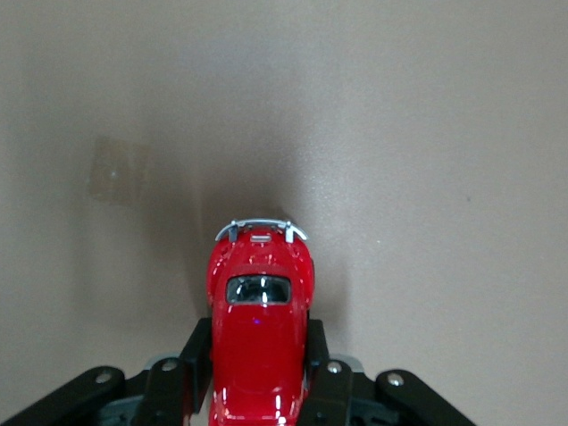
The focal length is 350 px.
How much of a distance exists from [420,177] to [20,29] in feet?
0.611

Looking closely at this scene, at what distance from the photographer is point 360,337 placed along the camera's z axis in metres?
0.172

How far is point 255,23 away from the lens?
0.500 ft

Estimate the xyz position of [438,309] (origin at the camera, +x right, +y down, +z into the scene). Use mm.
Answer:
(79, 49, 175)

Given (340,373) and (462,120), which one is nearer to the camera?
(340,373)

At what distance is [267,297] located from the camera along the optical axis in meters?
0.128

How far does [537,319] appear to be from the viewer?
181 mm

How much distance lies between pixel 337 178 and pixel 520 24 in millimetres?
116

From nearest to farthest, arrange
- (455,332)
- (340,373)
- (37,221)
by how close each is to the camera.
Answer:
(340,373) < (37,221) < (455,332)

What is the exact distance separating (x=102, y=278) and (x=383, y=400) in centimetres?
12.7

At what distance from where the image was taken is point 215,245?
16.0 cm

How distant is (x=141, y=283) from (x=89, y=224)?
0.114ft

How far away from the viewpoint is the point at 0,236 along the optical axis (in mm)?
150

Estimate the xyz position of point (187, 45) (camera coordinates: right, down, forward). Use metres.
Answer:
(-0.042, -0.073, 0.150)

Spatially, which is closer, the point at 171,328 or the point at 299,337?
the point at 299,337

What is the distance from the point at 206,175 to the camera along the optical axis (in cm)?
15.6

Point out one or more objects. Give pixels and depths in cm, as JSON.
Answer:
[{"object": "red beetle toy", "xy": [259, 330], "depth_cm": 12.5}, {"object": "worktop", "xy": [426, 133], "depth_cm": 16.5}]

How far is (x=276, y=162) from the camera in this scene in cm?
15.9
